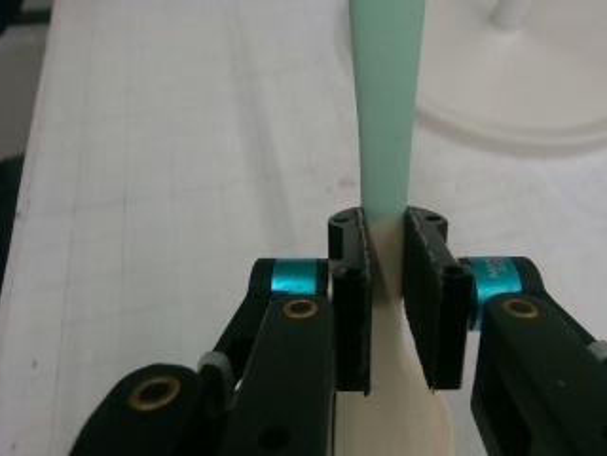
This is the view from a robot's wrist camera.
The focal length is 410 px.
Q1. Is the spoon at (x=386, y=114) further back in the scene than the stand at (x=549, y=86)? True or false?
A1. false

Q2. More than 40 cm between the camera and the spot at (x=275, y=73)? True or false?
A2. false

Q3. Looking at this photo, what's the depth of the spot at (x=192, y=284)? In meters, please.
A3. 0.192

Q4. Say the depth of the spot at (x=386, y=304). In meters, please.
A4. 0.098

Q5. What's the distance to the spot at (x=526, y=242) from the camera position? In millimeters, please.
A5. 196

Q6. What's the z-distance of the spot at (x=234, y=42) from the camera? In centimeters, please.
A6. 27.5

